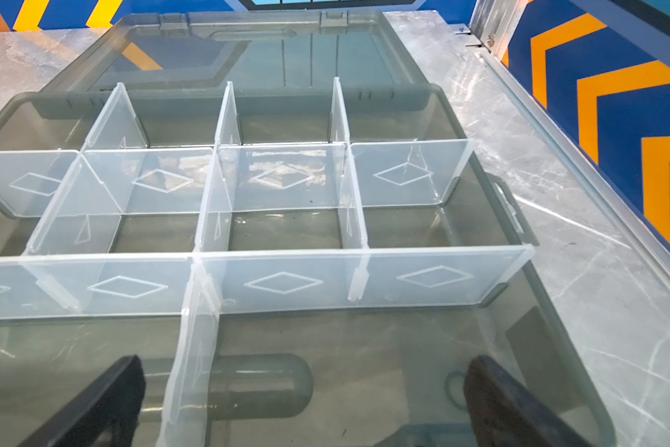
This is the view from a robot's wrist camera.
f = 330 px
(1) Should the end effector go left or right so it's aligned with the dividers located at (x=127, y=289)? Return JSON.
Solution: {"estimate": "left"}
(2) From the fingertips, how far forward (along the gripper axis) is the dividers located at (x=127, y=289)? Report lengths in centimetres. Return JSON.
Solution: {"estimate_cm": 5.5}
